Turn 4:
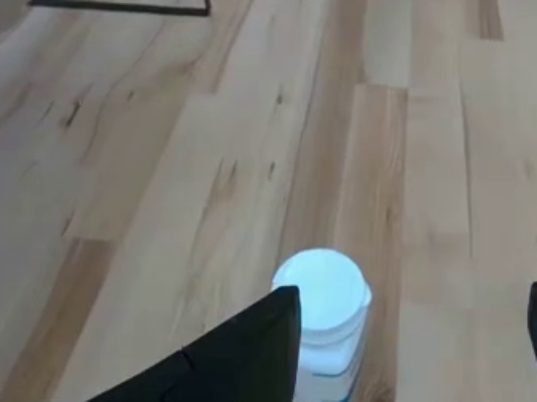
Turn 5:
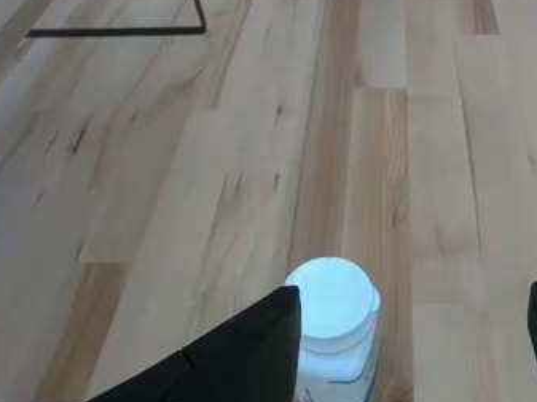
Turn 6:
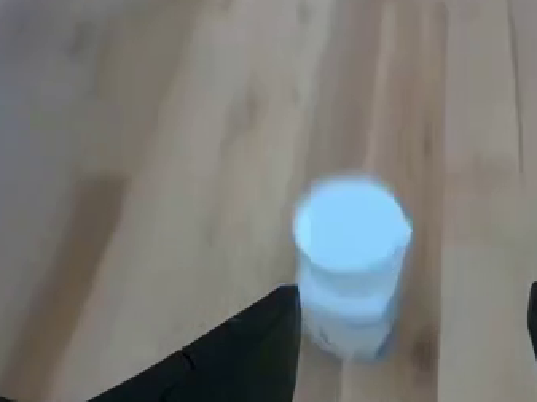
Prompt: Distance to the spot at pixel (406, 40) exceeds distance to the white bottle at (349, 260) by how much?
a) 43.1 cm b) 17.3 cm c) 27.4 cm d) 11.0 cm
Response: b

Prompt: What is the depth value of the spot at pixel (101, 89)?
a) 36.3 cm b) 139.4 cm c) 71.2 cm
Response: a

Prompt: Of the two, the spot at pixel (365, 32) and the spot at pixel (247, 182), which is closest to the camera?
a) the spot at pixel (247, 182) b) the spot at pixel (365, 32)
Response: a

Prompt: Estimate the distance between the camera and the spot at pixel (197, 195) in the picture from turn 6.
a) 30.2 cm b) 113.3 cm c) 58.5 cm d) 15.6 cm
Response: a

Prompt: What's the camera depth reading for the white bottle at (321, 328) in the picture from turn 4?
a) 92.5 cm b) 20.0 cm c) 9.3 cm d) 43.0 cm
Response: b

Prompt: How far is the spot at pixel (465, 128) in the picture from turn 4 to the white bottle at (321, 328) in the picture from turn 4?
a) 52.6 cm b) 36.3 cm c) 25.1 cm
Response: c

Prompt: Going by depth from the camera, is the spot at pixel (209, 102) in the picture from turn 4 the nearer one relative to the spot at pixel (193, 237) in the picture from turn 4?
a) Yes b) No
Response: b

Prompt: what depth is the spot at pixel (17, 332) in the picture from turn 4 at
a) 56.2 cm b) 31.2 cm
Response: b

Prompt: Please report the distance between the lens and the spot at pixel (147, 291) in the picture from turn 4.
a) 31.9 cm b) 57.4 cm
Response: a

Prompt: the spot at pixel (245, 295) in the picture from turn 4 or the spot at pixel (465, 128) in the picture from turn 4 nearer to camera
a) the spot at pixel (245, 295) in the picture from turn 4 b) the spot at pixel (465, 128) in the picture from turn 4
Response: a

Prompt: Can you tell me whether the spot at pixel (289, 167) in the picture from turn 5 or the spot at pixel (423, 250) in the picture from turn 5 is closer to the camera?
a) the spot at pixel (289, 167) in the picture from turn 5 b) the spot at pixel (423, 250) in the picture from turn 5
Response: b

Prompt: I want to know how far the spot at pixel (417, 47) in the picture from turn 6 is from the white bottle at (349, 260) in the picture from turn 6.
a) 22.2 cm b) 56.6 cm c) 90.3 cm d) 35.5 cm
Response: a

